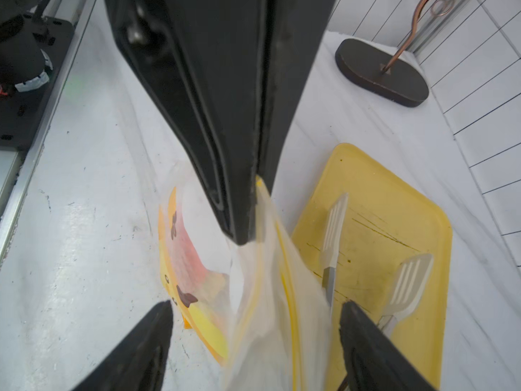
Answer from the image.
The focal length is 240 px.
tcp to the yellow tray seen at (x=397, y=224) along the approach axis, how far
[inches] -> 9.3
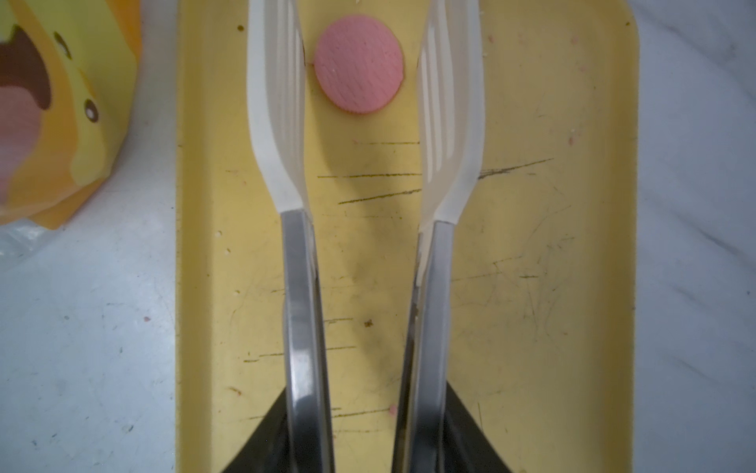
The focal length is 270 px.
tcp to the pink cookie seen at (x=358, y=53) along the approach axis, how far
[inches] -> 3.5
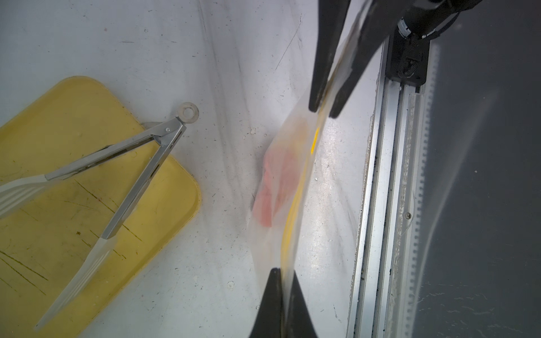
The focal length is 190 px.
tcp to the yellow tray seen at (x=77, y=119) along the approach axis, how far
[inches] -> 6.8
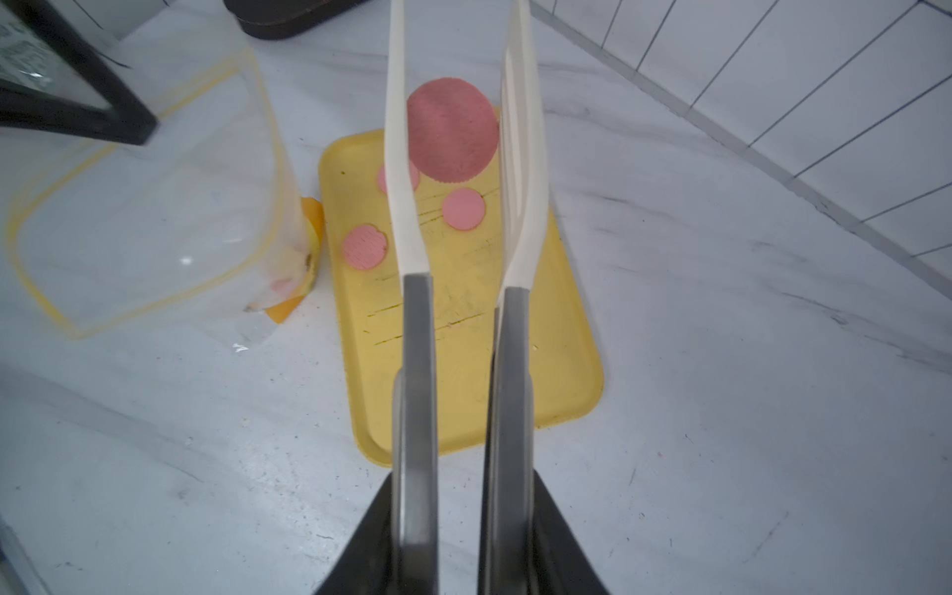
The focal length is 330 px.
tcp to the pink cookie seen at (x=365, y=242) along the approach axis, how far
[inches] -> 9.8
